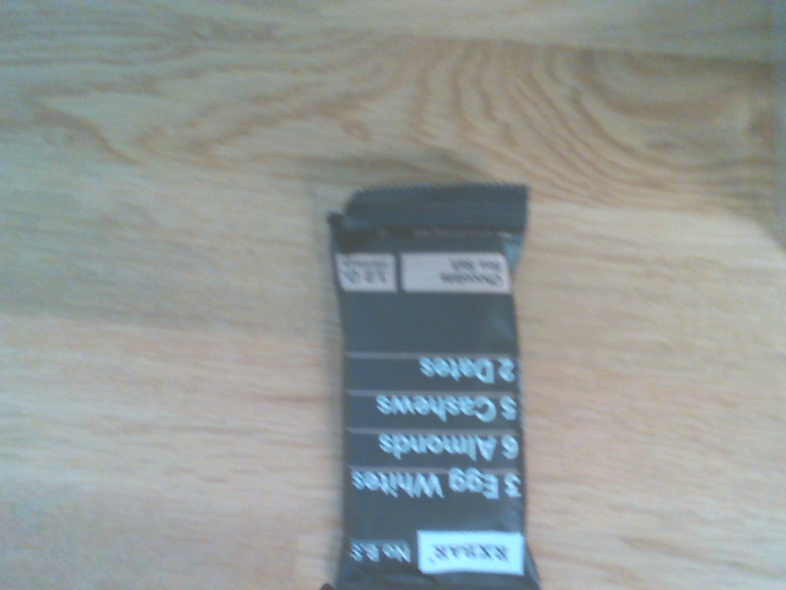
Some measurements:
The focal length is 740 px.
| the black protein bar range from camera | 225 mm |
